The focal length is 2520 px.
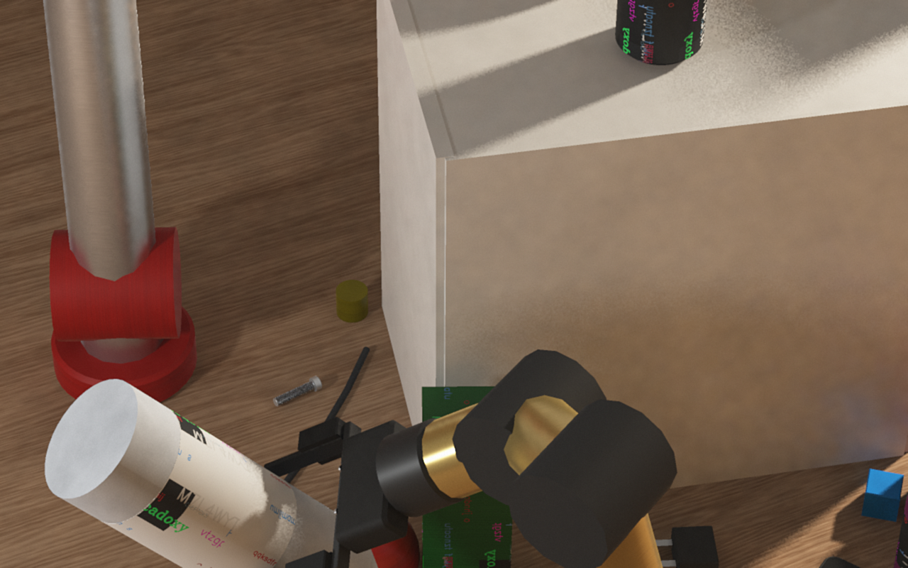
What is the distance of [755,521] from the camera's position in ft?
6.772

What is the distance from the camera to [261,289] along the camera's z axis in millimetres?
2264

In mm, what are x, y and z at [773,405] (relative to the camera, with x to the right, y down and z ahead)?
(259, 98, 2045)

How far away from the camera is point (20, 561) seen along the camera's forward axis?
2.028 m

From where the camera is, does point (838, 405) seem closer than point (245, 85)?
Yes

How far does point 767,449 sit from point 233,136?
644mm

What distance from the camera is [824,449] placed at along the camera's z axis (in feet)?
6.873

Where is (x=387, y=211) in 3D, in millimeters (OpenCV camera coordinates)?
(-56, -61, 2121)

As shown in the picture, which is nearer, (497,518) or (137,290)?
(497,518)

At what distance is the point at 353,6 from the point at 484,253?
0.763 meters

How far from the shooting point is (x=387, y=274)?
2.177m

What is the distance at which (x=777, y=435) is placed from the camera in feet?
6.796

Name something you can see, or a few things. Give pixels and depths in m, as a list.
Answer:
- cylinder [352, 301]: 2.216 m
- block [882, 495]: 2.048 m

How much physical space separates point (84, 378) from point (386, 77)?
37.6 cm

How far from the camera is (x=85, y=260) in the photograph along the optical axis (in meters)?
2.080

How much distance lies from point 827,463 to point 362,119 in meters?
0.607

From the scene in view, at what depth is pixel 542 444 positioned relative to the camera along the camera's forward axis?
153.4cm

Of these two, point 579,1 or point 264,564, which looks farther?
point 579,1
